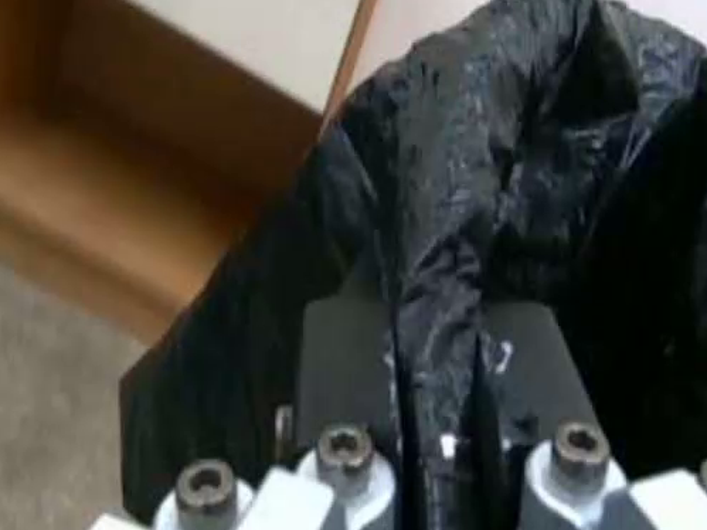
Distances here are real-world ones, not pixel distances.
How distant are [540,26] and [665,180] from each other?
48 millimetres

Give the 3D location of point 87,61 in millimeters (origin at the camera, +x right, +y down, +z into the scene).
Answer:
(-375, -215, 978)

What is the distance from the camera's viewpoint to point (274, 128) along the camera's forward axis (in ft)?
3.237

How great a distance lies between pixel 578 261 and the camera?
170 mm

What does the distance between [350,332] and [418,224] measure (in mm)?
20

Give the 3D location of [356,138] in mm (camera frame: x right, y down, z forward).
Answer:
(1, -19, 142)

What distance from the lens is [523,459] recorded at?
91mm

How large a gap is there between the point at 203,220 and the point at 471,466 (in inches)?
31.71

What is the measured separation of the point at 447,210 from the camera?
0.121 m

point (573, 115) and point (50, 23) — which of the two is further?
point (50, 23)

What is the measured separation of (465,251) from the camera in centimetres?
12.0

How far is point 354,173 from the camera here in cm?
13.9

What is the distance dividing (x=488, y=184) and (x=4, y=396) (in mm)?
625

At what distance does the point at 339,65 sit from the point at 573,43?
50.8 centimetres

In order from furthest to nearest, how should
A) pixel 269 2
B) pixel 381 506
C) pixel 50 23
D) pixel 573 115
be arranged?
pixel 50 23, pixel 269 2, pixel 573 115, pixel 381 506

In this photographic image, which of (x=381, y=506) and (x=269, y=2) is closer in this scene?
(x=381, y=506)

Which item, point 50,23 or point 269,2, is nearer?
point 269,2

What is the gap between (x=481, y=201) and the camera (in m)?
0.124

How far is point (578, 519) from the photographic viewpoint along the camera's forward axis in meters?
0.082

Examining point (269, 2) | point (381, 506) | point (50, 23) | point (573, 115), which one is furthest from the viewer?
point (50, 23)

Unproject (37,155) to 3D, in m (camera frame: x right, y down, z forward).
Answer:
(-0.372, -0.097, 0.814)

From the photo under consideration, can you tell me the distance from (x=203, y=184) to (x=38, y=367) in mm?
326

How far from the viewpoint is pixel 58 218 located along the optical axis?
0.751 metres
